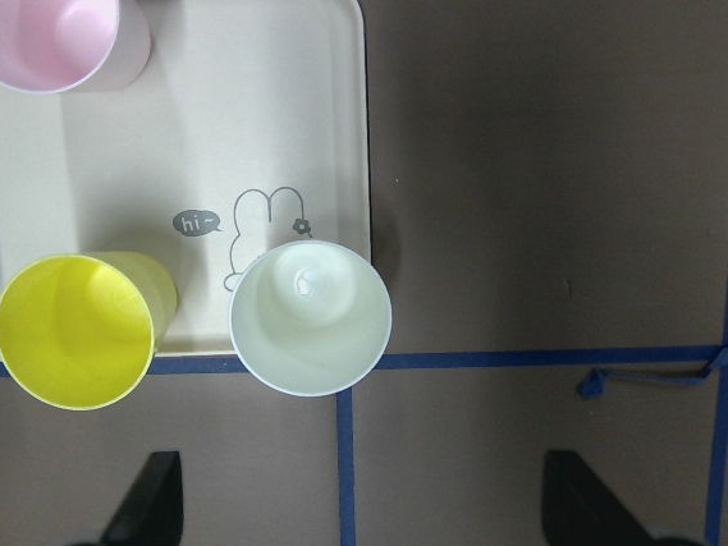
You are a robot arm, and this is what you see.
**Which side should I shove the tray at pixel (229, 155) from, left or right, so it slides out of the frame across the more distant side edge?**
left

**From the camera's view, does the IKEA cup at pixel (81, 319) add to the count of things on the gripper's left side?**
yes

